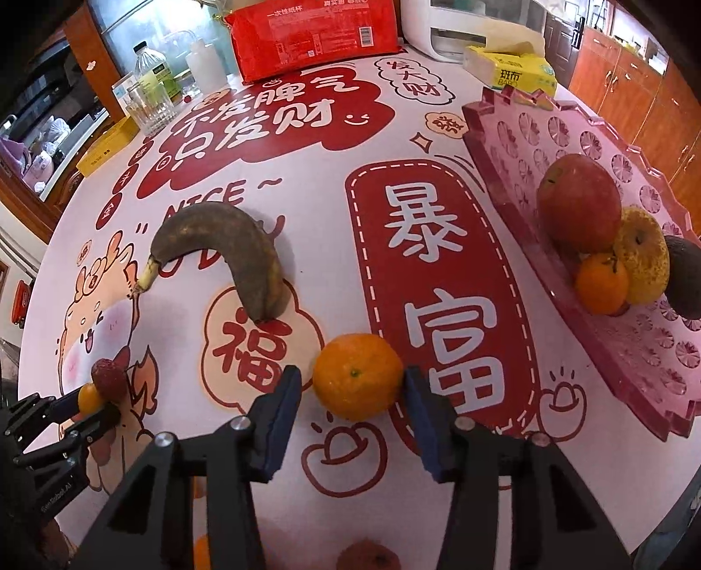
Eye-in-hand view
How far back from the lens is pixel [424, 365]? The depth is 13.5 centimetres.
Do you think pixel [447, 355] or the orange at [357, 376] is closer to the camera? The orange at [357, 376], by the look of it.
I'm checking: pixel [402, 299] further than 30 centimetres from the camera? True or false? false
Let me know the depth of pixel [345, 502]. 11.0 centimetres.
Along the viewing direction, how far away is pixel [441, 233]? The depth is 16.5 centimetres.
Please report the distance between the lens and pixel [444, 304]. It's 14.7 centimetres away.
